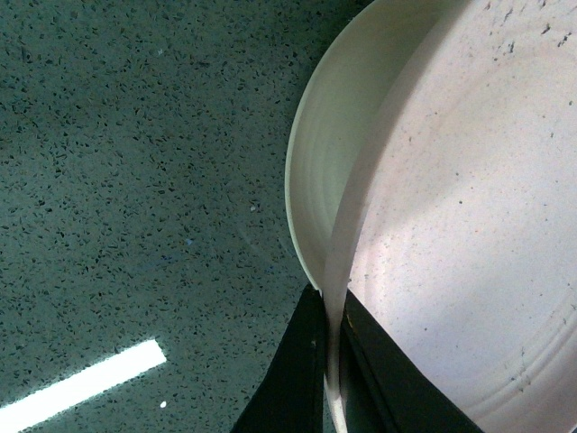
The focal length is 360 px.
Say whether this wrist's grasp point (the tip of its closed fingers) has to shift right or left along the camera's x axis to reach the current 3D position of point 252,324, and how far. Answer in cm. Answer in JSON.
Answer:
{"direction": "left", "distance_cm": 3.0}

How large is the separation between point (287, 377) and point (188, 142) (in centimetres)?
14.7

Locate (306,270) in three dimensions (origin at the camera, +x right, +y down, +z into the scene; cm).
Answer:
(1.1, 2.7, 20.4)

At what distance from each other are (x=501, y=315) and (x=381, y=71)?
136 mm

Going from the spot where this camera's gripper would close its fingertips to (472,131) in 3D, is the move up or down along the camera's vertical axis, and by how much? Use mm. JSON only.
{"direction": "up", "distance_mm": 51}

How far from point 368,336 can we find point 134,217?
148mm

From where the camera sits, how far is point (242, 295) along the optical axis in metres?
0.210

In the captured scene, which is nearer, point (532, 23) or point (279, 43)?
point (532, 23)

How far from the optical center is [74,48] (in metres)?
0.165

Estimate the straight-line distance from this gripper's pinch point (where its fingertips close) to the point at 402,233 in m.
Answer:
0.035

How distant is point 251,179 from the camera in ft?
0.645

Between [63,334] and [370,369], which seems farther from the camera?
[63,334]

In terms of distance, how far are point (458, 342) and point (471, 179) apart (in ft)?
0.220

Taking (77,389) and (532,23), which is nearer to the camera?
(532,23)

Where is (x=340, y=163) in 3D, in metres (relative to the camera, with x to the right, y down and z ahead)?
(0.030, -0.034, 0.208)

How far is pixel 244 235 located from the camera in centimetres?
20.2

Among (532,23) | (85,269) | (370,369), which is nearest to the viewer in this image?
(370,369)

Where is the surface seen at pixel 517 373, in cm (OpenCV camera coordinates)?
(10.8, 7.2, 16.8)

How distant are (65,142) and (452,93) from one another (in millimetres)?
168

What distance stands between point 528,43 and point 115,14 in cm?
17.0

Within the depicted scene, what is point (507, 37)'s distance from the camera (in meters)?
0.105

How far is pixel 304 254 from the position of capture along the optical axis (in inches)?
8.00

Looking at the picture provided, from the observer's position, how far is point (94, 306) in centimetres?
19.0

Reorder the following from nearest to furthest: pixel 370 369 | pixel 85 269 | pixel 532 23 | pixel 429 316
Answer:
pixel 370 369 → pixel 532 23 → pixel 429 316 → pixel 85 269

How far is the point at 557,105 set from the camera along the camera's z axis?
12.7cm

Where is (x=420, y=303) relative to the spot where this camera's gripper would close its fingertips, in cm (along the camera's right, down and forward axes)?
(3.8, 0.8, 2.5)

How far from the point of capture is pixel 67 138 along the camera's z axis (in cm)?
17.1
